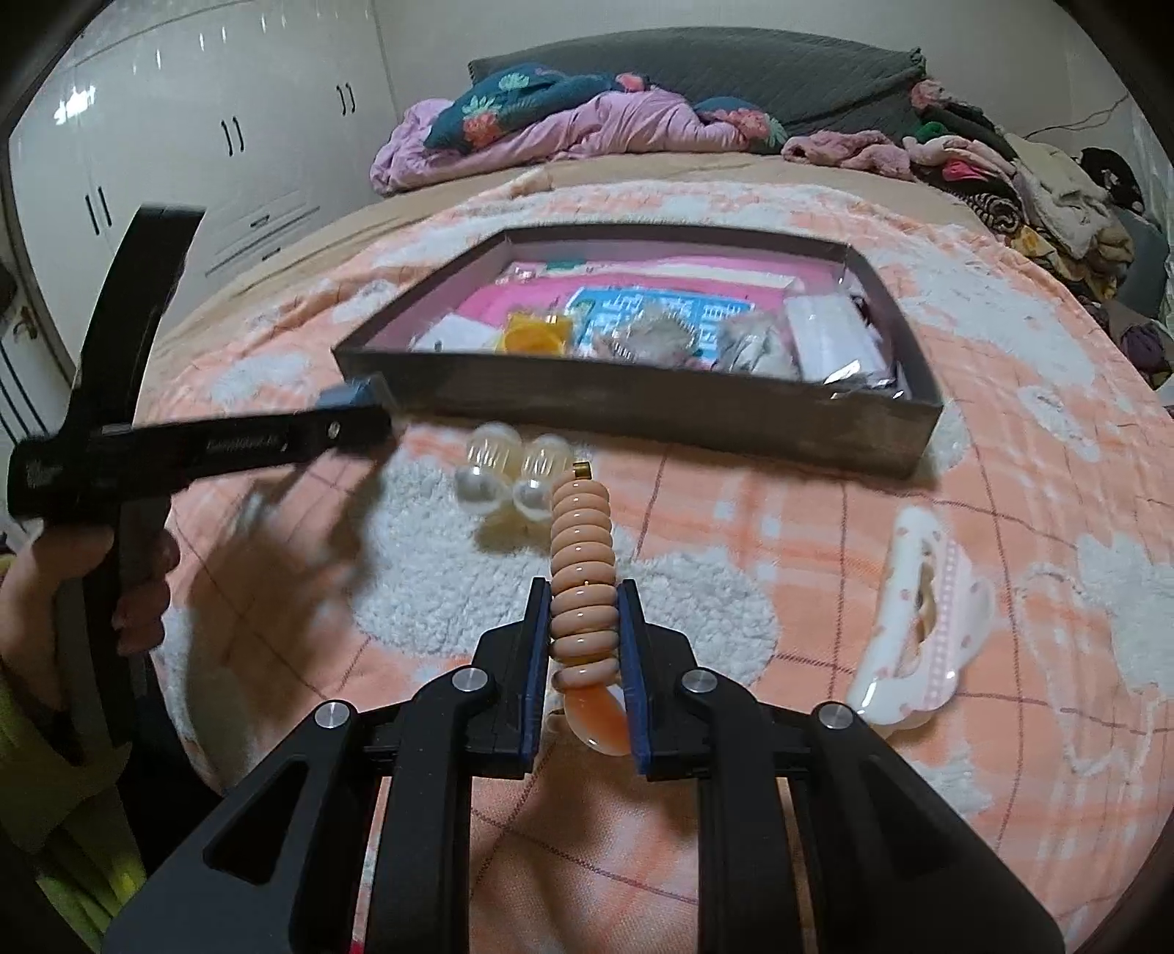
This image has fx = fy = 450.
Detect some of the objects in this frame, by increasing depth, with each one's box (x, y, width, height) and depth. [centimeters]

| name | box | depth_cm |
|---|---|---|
| white hair clip | [845, 506, 149, 229] | 9.9 |
| gray open box | [334, 223, 608, 254] | 15.0 |
| clear plastic bag | [784, 294, 109, 93] | 17.7 |
| clear plastic bag | [713, 310, 88, 70] | 17.7 |
| clear plastic bag | [591, 303, 108, 65] | 21.7 |
| pink blanket | [781, 130, 133, 51] | 87.4 |
| pink blanket | [371, 89, 378, 106] | 107.0 |

